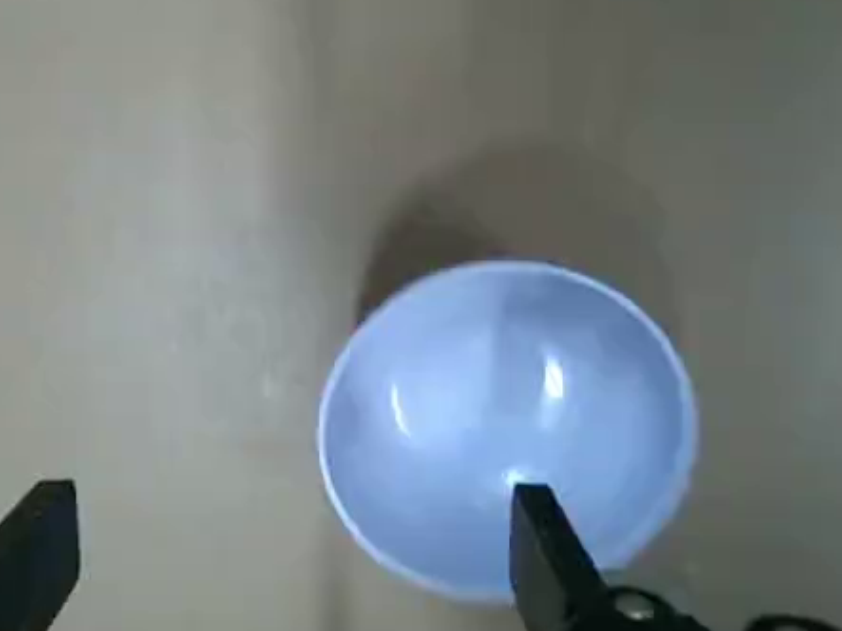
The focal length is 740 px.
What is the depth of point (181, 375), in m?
0.319
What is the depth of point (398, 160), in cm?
29.2
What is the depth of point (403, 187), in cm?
29.4
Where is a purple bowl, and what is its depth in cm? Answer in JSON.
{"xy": [506, 426], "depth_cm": 30.0}
